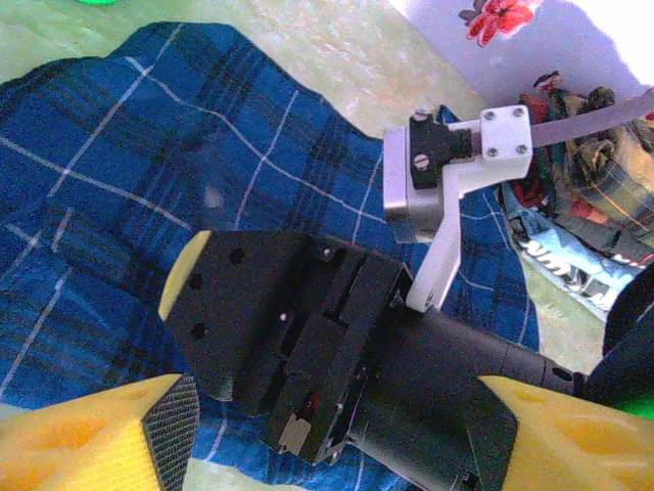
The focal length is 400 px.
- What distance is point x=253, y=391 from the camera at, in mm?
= 127
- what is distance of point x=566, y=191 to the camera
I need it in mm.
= 534
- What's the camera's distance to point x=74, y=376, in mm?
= 230
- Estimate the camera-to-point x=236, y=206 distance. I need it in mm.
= 346
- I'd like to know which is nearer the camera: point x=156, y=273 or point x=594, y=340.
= point x=156, y=273
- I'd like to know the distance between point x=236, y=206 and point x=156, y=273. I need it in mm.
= 93
